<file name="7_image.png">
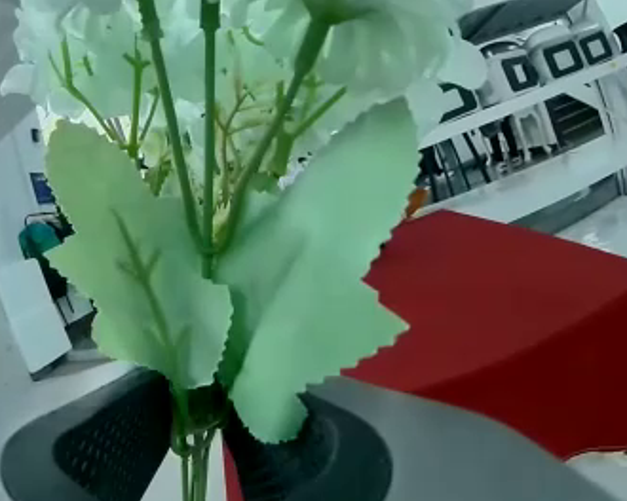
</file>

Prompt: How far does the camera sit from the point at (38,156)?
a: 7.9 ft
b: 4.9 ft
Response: a: 7.9 ft

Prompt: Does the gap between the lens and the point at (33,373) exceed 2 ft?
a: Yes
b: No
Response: a: Yes

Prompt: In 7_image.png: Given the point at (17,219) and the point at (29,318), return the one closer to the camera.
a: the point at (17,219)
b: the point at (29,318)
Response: b: the point at (29,318)

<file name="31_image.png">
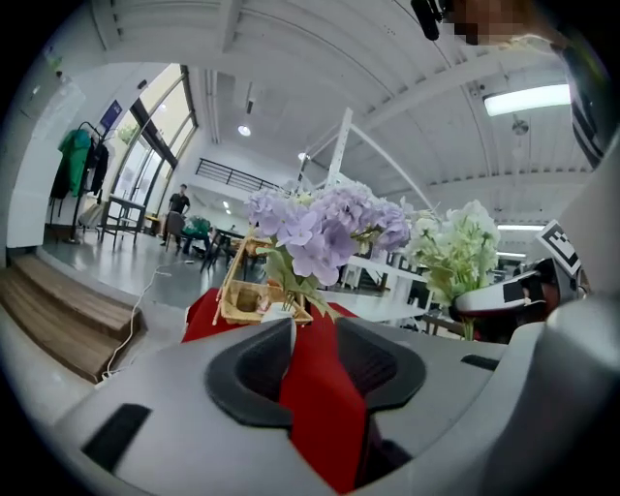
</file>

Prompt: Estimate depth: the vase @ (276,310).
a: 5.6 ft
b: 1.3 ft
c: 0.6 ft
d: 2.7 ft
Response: c: 0.6 ft

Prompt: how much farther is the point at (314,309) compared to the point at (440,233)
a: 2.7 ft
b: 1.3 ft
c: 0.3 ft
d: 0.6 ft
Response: b: 1.3 ft

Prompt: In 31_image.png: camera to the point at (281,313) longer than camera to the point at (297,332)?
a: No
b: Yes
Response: a: No

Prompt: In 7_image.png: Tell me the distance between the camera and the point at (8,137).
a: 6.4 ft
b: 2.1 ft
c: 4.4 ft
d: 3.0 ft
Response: a: 6.4 ft

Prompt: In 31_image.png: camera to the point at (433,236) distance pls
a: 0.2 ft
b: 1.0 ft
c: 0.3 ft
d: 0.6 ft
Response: d: 0.6 ft

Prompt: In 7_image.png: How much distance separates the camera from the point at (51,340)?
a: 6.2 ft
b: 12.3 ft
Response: a: 6.2 ft

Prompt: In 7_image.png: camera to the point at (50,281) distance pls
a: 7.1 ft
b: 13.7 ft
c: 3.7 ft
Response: a: 7.1 ft

